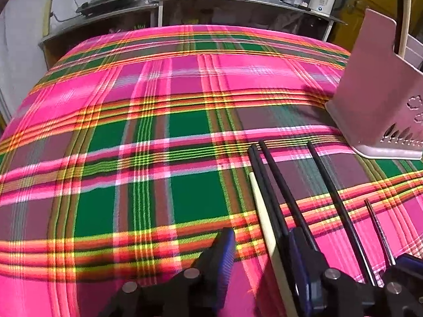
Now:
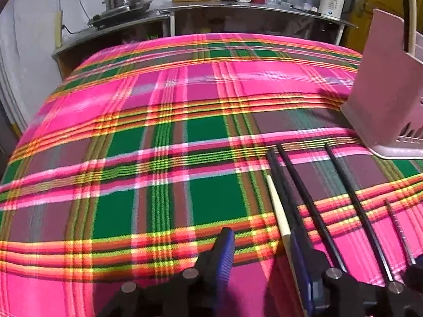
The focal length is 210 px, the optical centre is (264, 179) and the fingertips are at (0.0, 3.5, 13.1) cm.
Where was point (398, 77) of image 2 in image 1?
[387, 78]
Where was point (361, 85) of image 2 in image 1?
[347, 83]
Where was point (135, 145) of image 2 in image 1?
[116, 139]
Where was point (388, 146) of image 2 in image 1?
[372, 146]
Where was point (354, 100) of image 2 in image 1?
[339, 98]
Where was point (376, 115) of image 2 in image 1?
[361, 115]
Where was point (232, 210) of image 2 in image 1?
[213, 208]
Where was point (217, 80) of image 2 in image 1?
[201, 73]
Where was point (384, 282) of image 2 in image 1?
[365, 282]
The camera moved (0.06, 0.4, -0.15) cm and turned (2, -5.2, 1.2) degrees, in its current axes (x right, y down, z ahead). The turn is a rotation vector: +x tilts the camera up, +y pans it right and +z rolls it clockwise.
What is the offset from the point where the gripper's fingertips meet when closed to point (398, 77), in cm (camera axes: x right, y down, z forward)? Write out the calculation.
Same point in image 1: (387, 78)
Lens distortion: too large to triangulate
Depth by eye ≈ 14.6 cm
Right of the camera ≈ 12.4 cm
Down from the camera ≈ -9.4 cm
From the fingertips = (right, down, depth) - fingertips = (12.4, -9.4, 14.6) - (0.0, 3.5, 13.1) = (12.4, -12.9, 1.5) cm
If I closed now, would that point be between the fingertips? no
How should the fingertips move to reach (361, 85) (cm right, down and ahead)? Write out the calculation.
Same point in image 1: (347, 83)
Lens distortion: too large to triangulate
Depth by eye ≈ 20.5 cm
Right of the camera ≈ 11.1 cm
Down from the camera ≈ -10.9 cm
From the fingertips = (right, down, depth) - fingertips = (11.1, -10.9, 20.5) - (0.0, 3.5, 13.1) = (11.1, -14.4, 7.4) cm
If I closed now, would that point be between the fingertips? no
